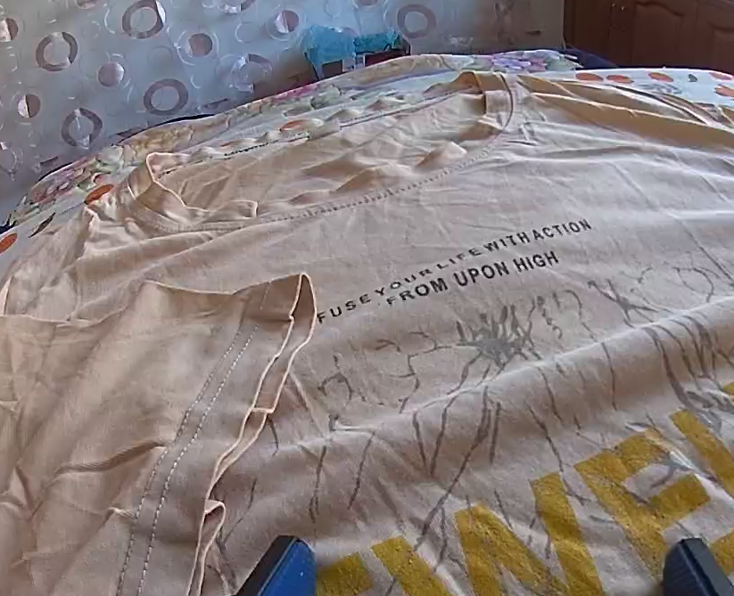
(1) Distance, pixel (x=194, y=411) to the beige T-shirt at (x=592, y=364)?
Solution: 11.1 centimeters
(2) How far away does the beige T-shirt at (x=592, y=364) sit from the point where this was shot?
Solution: 14.1 centimeters
(3) What's the camera depth reading for pixel (x=526, y=300)?
Solution: 16.8 centimeters
